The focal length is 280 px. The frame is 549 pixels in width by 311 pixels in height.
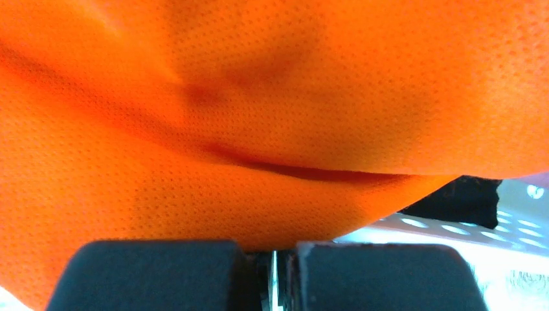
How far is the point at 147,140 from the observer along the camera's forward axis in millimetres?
83

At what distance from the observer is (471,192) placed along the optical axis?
167mm

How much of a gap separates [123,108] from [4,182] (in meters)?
0.036

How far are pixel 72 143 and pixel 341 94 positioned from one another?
76 mm

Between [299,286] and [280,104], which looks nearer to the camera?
[299,286]

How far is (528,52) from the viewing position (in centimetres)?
7.1

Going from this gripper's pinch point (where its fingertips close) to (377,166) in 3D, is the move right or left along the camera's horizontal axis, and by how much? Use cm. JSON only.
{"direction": "right", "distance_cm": 3.1}

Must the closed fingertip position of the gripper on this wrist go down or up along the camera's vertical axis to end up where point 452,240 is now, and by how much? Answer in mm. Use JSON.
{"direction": "down", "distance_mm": 27}

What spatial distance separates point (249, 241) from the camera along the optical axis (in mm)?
74

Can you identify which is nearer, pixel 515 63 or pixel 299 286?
pixel 299 286

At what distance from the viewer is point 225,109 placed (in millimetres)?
83

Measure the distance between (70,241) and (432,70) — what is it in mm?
107

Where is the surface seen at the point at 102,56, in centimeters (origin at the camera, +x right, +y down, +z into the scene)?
(-5.1, -3.0, 8.1)

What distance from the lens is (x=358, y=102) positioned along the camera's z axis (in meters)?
0.077

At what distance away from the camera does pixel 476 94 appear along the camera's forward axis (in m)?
0.076

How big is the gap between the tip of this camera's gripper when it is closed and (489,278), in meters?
0.147

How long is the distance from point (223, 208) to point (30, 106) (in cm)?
6.2

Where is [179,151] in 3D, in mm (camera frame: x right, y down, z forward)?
(-29, -2, 83)

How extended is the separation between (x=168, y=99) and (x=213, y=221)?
3.9cm

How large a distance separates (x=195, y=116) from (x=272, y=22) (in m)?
0.035

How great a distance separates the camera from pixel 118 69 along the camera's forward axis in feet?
0.268

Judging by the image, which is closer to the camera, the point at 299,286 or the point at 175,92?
the point at 299,286

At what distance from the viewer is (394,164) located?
0.275 feet

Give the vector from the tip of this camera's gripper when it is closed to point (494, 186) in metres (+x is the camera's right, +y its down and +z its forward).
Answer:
(0.132, -0.002, 0.018)

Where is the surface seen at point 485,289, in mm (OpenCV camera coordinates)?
(131, 82, 173)
